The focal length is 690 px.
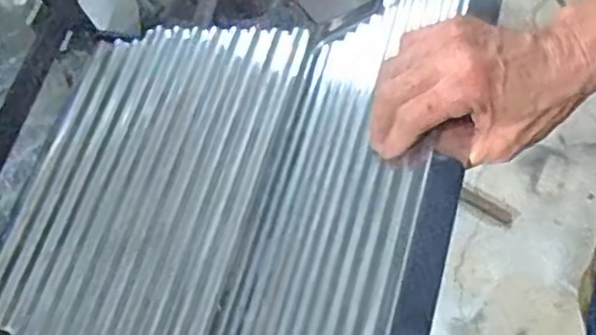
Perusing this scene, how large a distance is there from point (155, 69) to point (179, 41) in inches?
1.59

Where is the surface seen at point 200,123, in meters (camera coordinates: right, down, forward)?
(-0.098, -0.044, 0.719)

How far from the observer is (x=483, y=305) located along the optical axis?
1.392 meters

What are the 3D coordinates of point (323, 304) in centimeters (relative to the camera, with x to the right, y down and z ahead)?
(1.8, 9.4, 47.2)

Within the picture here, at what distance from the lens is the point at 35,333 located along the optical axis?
0.651 metres

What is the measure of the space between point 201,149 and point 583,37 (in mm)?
391

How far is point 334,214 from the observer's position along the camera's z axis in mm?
521

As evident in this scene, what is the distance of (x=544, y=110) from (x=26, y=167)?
0.707 metres

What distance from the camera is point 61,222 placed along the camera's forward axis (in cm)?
71.1

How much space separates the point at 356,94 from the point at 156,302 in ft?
0.845

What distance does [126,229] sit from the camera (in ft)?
2.233

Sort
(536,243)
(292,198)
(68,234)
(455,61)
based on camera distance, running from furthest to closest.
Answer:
(536,243) > (68,234) > (292,198) > (455,61)

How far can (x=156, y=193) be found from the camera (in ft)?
2.263

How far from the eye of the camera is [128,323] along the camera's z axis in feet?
2.056

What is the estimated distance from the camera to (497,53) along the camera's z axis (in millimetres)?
418

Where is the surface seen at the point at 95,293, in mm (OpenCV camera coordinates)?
(-188, 118, 656)

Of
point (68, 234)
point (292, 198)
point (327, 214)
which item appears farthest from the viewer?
point (68, 234)

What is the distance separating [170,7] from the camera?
1.932 m

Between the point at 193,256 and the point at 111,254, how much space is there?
0.091 m

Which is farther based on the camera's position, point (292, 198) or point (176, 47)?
point (176, 47)

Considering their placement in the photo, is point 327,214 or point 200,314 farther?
point 200,314

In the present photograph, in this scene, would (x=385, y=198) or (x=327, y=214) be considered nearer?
(x=385, y=198)

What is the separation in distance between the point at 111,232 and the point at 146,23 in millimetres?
1327
